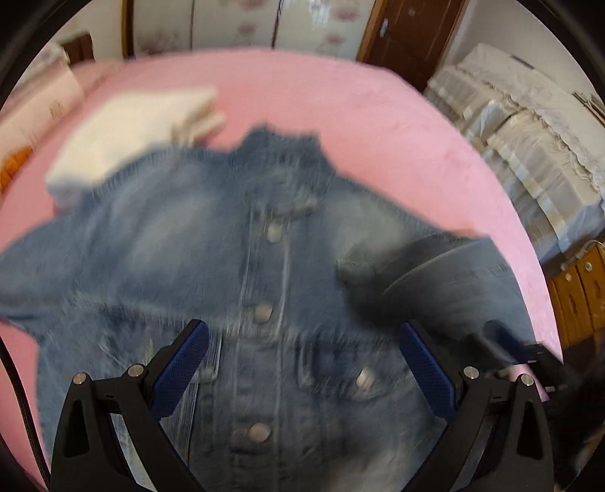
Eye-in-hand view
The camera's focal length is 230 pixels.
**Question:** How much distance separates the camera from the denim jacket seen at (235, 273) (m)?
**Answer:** ~0.220 metres.

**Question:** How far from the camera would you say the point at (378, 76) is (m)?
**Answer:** ~0.803 metres.

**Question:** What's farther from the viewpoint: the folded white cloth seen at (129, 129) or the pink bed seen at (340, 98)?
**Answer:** The pink bed.

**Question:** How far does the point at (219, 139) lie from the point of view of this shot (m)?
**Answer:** ~0.334 metres.

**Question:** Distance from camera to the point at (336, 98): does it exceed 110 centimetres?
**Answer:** No.

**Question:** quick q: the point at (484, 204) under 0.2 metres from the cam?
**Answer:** No.

